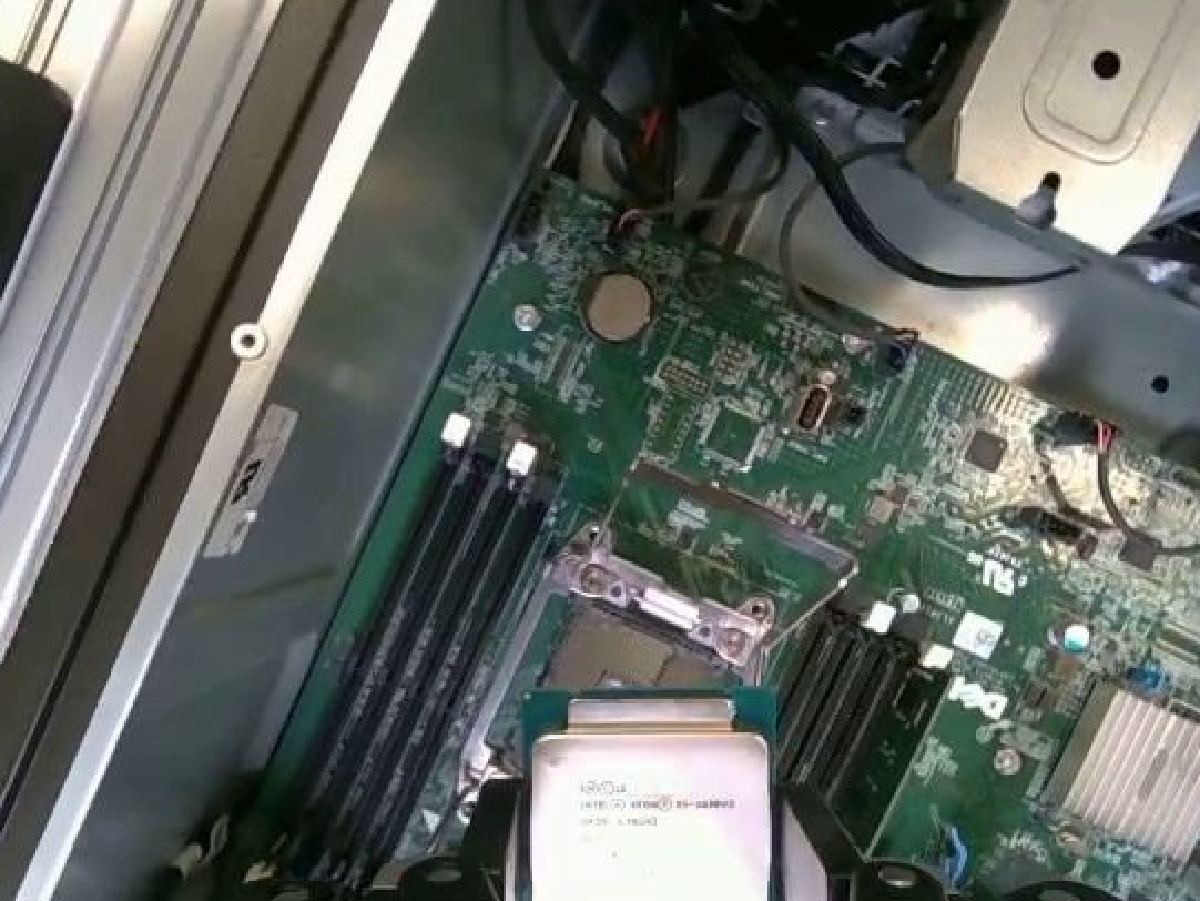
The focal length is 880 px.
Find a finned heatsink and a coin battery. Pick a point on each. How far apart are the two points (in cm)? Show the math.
Finned heatsink: at (1141, 771), depth ≈ 26.6 cm
Coin battery: at (619, 305), depth ≈ 26.4 cm
Offset in the image plane ≈ 21.5 cm
Depth offset = 26.6 − 26.4 = 0.2 cm
Distance = √(offset in the image plane² + depth offset²) = √(21.5² + 0.2²) = 21.5 cm
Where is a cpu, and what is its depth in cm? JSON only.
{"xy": [651, 826], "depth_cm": 13.5}
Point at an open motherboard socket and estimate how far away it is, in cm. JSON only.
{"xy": [657, 626], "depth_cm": 26.6}
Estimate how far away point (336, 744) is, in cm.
27.5
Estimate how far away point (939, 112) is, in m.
0.200
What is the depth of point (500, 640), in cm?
27.3
